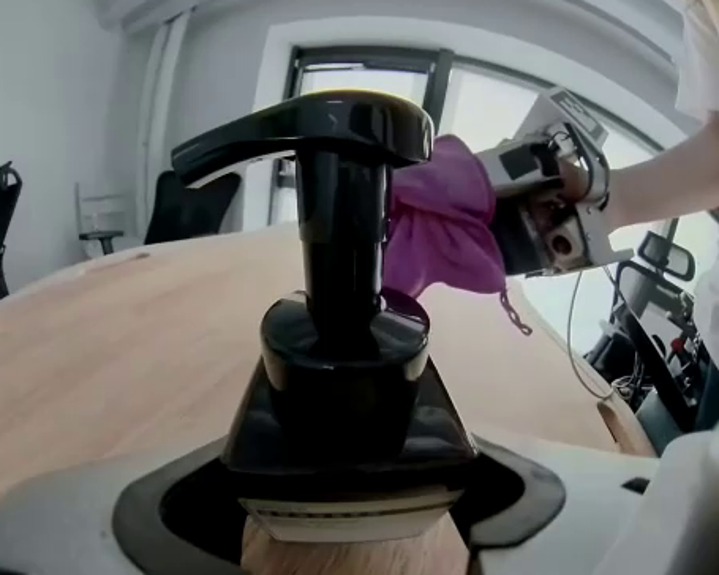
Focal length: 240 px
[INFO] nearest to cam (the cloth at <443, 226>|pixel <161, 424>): pixel <161, 424>
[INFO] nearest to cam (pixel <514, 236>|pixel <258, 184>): pixel <514, 236>
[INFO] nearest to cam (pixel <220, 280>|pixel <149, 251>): pixel <220, 280>
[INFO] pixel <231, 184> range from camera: 45 inches
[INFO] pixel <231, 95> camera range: 41 inches
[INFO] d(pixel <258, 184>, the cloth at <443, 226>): 57 inches
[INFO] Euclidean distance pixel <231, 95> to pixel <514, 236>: 63 inches
